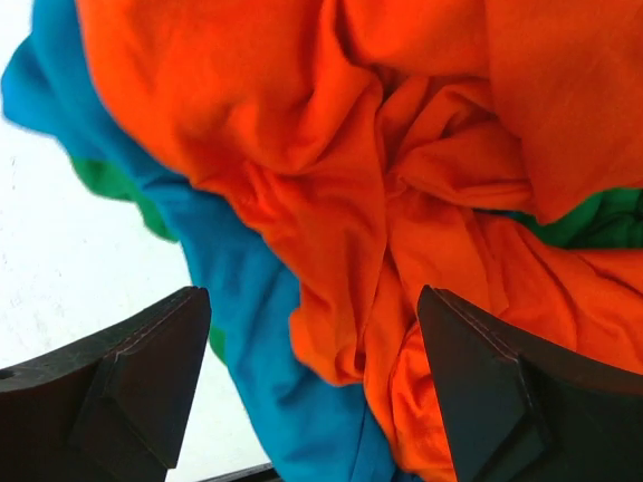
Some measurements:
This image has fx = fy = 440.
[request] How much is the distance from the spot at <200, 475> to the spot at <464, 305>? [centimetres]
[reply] 36.0 cm
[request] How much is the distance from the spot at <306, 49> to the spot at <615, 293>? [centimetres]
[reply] 17.5 cm
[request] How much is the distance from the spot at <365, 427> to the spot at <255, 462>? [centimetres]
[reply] 21.6 cm
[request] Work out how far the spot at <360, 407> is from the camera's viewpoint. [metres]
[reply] 0.201 m
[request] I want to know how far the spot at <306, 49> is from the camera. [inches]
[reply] 5.8 in
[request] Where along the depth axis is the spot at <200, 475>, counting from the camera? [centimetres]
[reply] 38.8 cm
